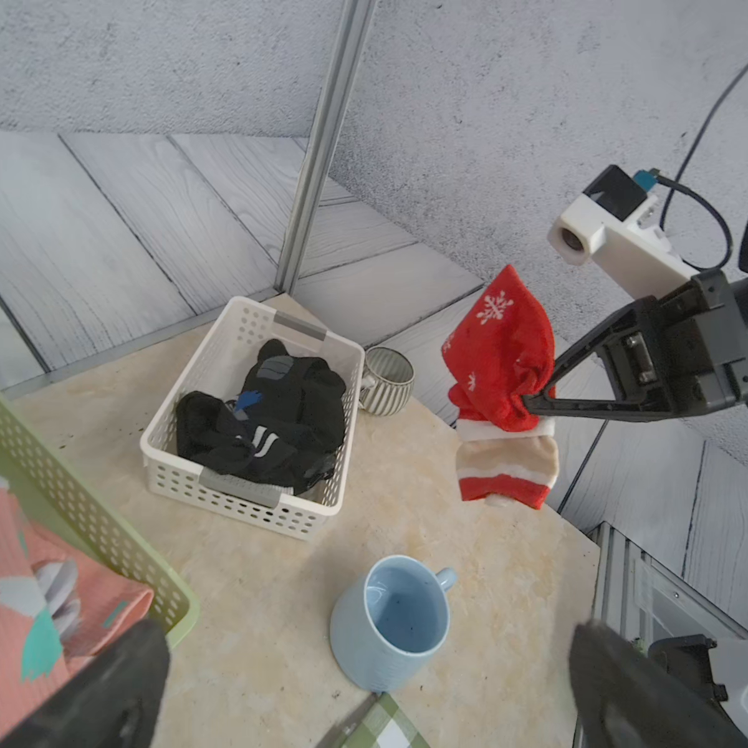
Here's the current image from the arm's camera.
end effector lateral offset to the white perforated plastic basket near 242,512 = Left 12.4 centimetres
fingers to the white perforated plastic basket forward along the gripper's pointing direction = 29.1 centimetres
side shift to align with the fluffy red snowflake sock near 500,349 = Right 9.3 centimetres
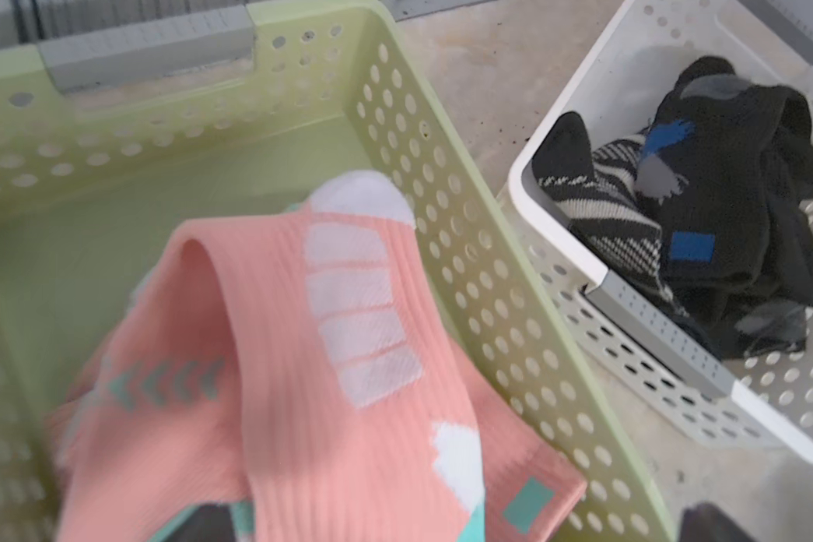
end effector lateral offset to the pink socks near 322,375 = Left 3.9 centimetres
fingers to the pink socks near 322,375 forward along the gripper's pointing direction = 7.1 centimetres
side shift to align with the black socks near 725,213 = Right 15.6 centimetres
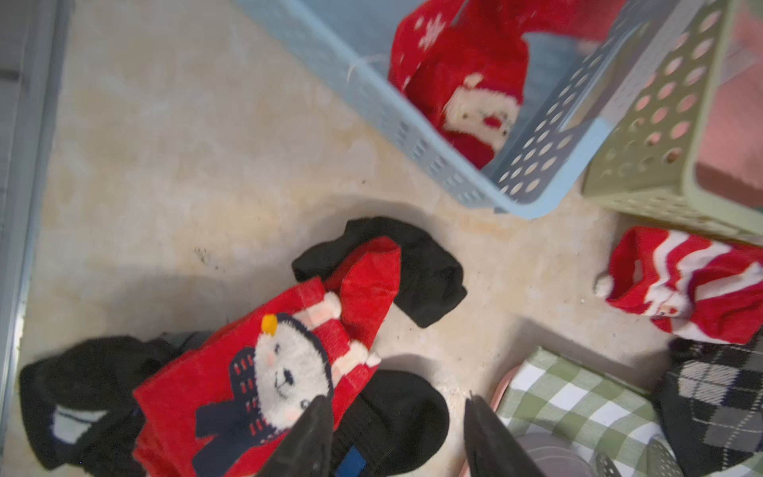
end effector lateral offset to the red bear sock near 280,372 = Left 6.4 centimetres
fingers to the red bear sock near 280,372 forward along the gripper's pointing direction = 4.6 centimetres
